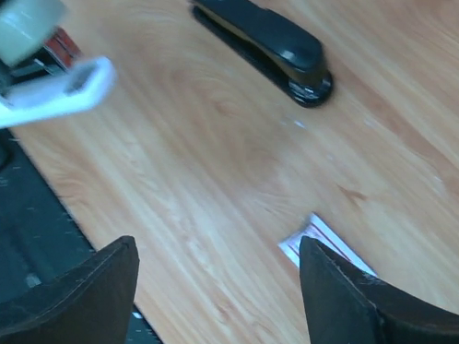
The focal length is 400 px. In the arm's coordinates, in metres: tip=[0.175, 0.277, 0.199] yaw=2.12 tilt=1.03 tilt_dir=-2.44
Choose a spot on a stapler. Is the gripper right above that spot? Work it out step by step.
Stapler: at (266, 39)
Spot straight below the gripper: (268, 249)
Error right in the image ≈ 0.011 m
Error up in the image ≈ 0.152 m
Image right, in the arm's axes = (cos(yaw), sin(yaw)) = (cos(2.12), sin(2.12)) = (-0.522, 0.853)
Image up, in the arm's axes = (-sin(yaw), cos(yaw)) = (-0.853, -0.522)
Move = error right * image right + error up * image up = 0.011 * (-0.522, 0.853) + 0.152 * (-0.853, -0.522) = (-0.135, -0.070) m
Goal = tip + move = (0.175, 0.277) + (-0.135, -0.070) = (0.040, 0.207) m
Distance to move = sqrt((-0.135)^2 + (-0.070)^2) = 0.152 m
Lined up (within 0.02 m)? 0.152 >= 0.02, so no
